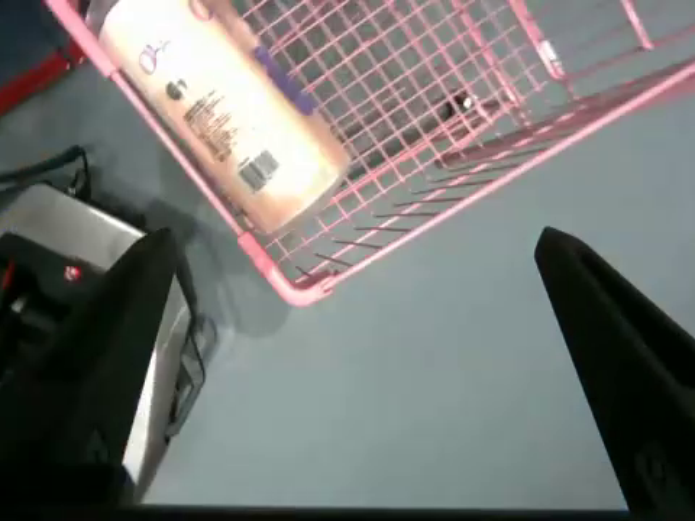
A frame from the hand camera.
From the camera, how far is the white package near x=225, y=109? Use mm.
around 347 millimeters

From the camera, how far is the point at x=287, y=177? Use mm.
around 358 millimeters

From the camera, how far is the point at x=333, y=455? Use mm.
around 1071 millimeters

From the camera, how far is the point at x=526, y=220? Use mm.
around 1080 millimeters

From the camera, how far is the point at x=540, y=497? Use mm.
around 1222 millimeters

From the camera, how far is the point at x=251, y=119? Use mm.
around 350 millimeters

